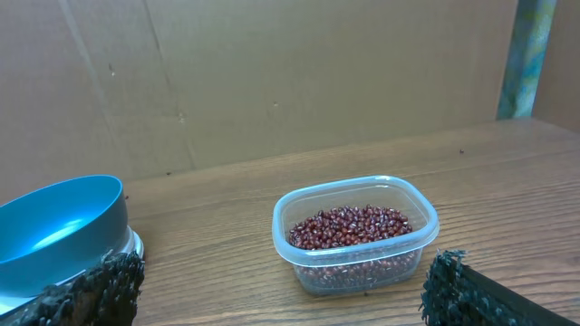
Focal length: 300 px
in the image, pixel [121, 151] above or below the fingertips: Above.
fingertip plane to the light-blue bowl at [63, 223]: 25 cm.
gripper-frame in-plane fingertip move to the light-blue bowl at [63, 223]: Left 31 cm and down 17 cm.
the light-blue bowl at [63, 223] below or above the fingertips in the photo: Above.
